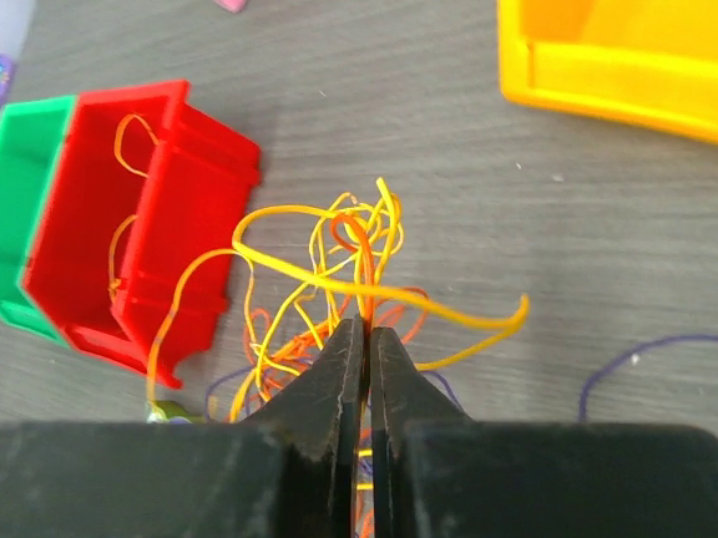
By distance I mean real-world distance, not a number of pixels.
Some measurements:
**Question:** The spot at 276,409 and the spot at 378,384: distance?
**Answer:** 0.020 meters

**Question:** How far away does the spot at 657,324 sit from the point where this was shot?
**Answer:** 0.217 meters

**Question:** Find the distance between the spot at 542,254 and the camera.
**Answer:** 0.251 meters

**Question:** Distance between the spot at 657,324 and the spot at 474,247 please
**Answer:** 0.092 meters

